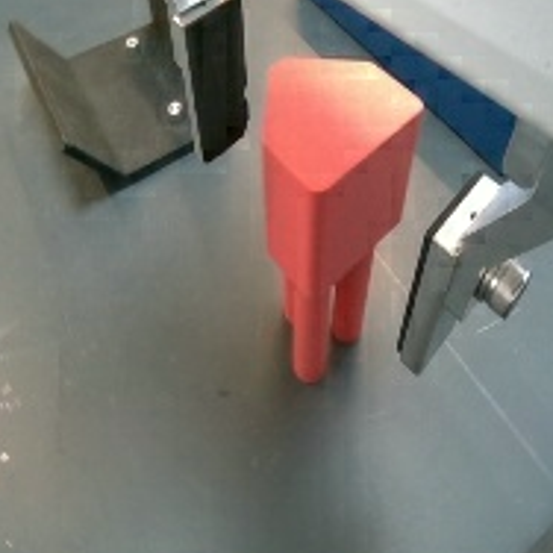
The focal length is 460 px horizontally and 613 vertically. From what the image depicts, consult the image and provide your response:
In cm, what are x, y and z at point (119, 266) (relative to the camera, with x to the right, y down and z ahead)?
(-8.8, -0.4, 26.1)

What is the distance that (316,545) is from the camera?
0.184 metres

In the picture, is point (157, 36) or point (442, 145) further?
point (157, 36)

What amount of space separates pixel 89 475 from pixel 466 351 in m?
0.184

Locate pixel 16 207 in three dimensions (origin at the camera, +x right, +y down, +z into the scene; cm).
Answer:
(-16.0, -3.2, 28.7)

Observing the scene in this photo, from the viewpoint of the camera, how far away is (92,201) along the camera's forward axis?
287 millimetres

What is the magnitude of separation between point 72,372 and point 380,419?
0.152 m

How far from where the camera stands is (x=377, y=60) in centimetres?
35.4

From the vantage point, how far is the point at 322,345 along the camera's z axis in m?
0.205

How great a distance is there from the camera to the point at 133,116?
31.8cm

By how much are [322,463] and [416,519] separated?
4.3 centimetres

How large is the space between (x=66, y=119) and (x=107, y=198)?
4.1 centimetres

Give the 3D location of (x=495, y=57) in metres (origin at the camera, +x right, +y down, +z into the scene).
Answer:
(0.034, -0.025, 0.071)

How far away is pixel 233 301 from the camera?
0.809 ft

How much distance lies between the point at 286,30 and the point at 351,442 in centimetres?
27.0

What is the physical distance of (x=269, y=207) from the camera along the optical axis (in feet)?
0.537

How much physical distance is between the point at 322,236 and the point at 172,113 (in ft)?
0.634

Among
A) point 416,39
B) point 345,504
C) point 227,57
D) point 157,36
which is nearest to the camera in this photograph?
point 416,39

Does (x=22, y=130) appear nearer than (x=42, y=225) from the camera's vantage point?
No

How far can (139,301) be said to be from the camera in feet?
0.815

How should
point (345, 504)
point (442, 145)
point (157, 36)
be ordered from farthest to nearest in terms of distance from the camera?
1. point (157, 36)
2. point (442, 145)
3. point (345, 504)

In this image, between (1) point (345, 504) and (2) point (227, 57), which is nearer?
(2) point (227, 57)

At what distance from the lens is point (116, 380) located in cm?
22.4
